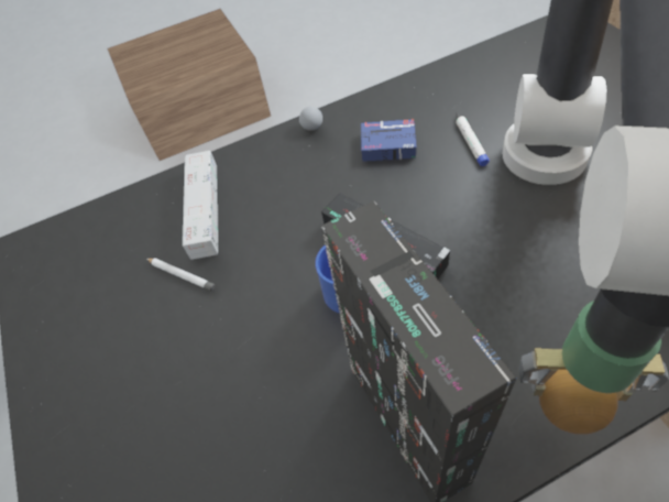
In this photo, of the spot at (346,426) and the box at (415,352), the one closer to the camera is the box at (415,352).
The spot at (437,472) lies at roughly 479 mm from the camera.
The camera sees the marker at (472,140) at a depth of 900 mm.
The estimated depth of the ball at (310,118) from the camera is 951 mm.
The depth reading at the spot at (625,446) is 1442 mm.
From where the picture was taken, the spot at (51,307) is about 813 mm away.
